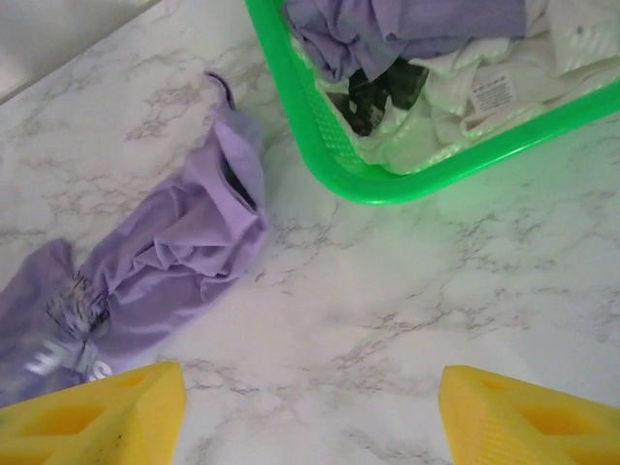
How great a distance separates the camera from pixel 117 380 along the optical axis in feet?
0.264

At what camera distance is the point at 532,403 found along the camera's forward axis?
7.1 cm

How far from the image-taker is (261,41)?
30.7 cm

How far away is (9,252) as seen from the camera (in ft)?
1.698

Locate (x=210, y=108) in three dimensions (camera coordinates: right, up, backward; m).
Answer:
(-0.113, 0.146, -0.434)

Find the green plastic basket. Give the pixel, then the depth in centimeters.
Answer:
[320,127], 28.5 centimeters

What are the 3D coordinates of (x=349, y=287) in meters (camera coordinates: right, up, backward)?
(0.035, -0.046, -0.344)

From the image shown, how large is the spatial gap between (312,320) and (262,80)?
0.261m

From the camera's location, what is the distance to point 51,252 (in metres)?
0.480

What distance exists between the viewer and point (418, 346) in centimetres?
31.5

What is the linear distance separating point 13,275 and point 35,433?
0.565m

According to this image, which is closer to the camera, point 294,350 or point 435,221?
point 435,221

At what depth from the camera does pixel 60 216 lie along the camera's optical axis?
0.494 meters

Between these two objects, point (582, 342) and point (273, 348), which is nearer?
point (582, 342)

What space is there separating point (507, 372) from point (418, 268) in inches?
4.05

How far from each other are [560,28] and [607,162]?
4.21 inches

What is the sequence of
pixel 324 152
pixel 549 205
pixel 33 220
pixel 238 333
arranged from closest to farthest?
pixel 324 152, pixel 549 205, pixel 238 333, pixel 33 220

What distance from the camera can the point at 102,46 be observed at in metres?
0.519
